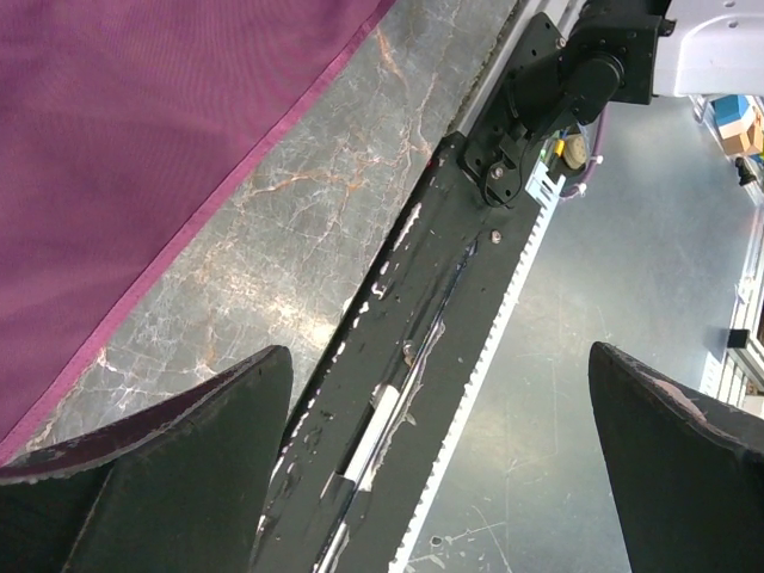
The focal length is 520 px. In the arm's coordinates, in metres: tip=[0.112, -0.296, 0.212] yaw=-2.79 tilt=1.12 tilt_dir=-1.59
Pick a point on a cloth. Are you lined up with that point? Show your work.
Cloth: pixel (114, 104)
Spot straight below the gripper: (240, 351)
Offset right in the image ~ -0.074 m
Offset up in the image ~ 0.133 m
Image right, in the arm's axes = (cos(yaw), sin(yaw)) = (cos(-2.79), sin(-2.79)) = (-0.939, -0.344)
Image up, in the arm's axes = (-sin(yaw), cos(yaw)) = (0.344, -0.939)
Move = offset right * image right + offset up * image up = -0.074 * (-0.939, -0.344) + 0.133 * (0.344, -0.939) = (0.115, -0.099) m
Goal = tip + move = (0.112, -0.296) + (0.115, -0.099) = (0.227, -0.395) m
Distance to move = sqrt(0.115**2 + (-0.099)**2) = 0.152 m
Lined up (within 0.02 m)? 0.152 >= 0.02, so no
